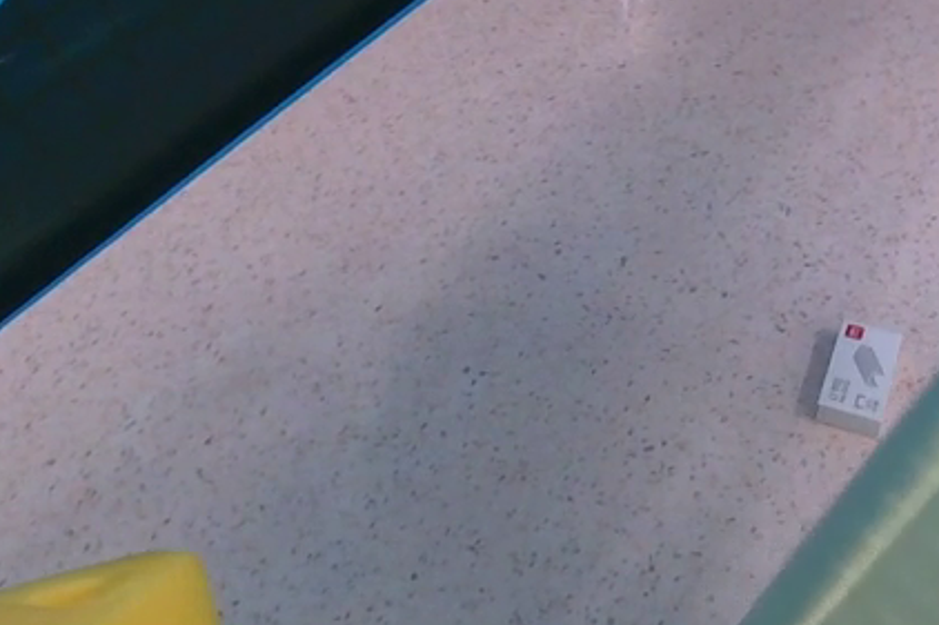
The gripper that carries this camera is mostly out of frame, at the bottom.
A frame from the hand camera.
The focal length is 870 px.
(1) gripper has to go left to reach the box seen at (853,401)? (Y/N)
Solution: N
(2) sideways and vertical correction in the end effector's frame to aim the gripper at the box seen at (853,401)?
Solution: right by 115mm; down by 164mm
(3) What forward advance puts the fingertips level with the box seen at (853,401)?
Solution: 275mm
